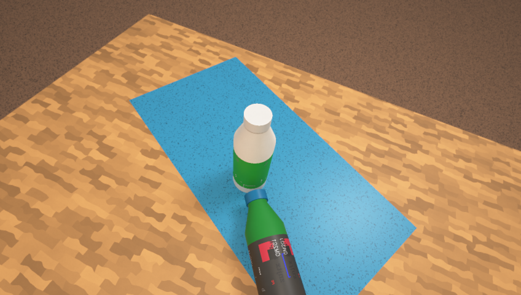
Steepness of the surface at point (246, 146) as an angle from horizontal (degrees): 67
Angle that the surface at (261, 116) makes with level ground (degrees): 0
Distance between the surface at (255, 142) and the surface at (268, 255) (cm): 12.6
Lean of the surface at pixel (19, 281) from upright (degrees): 90
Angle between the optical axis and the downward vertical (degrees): 34
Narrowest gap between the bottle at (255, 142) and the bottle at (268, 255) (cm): 1.3
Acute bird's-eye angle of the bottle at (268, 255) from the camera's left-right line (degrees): 75
